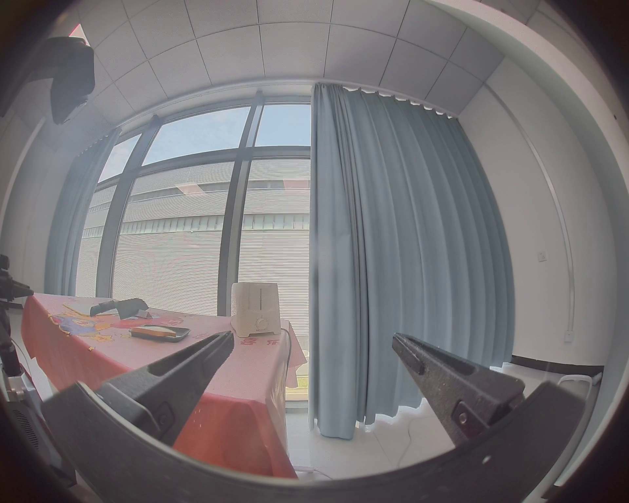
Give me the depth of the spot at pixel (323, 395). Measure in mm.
about 737 mm
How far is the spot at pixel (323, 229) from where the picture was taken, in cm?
about 93.8 cm
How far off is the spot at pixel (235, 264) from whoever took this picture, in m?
about 1.074 m
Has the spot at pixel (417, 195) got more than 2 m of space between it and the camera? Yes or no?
no
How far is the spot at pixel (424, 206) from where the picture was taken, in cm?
about 106.6 cm
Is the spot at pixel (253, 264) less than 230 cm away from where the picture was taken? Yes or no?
yes
